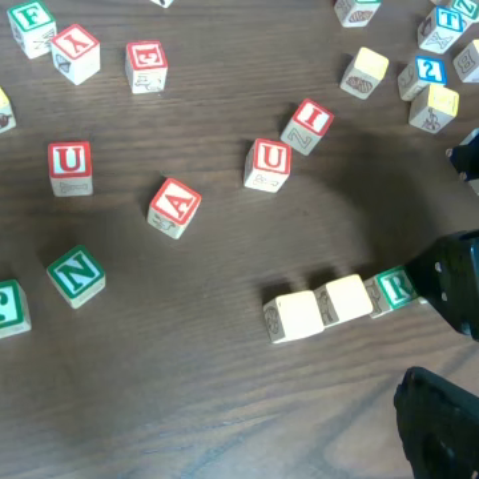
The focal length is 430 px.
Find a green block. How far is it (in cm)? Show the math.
Position in the image: (76, 272)
Edge pixels: (58, 290), (97, 262)
Apparent size = √((97 − 58)² + (290 − 262)²) = 48 px
Real size ≈ 3.1 cm
Distance from the camera = focal length × real size ÷ apparent size = 430 × 3.1 ÷ 48 = 27.8 cm
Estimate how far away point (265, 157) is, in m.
0.345
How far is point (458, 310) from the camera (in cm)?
26.7
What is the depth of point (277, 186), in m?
0.360
